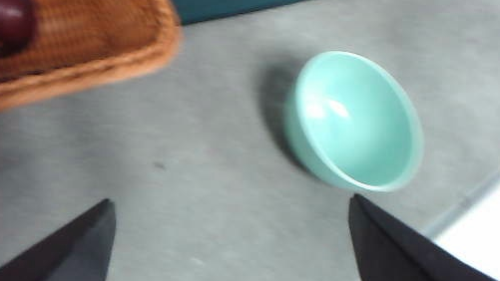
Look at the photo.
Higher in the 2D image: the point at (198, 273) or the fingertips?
the fingertips
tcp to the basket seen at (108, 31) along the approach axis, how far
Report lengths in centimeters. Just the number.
23.9
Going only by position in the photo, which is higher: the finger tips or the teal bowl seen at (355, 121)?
the teal bowl seen at (355, 121)
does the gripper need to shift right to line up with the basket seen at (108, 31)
no
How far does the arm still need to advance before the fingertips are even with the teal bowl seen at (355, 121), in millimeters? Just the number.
289
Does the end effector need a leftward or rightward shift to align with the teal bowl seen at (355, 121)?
right
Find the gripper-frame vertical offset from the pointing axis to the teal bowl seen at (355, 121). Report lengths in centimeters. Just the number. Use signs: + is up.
-9.6
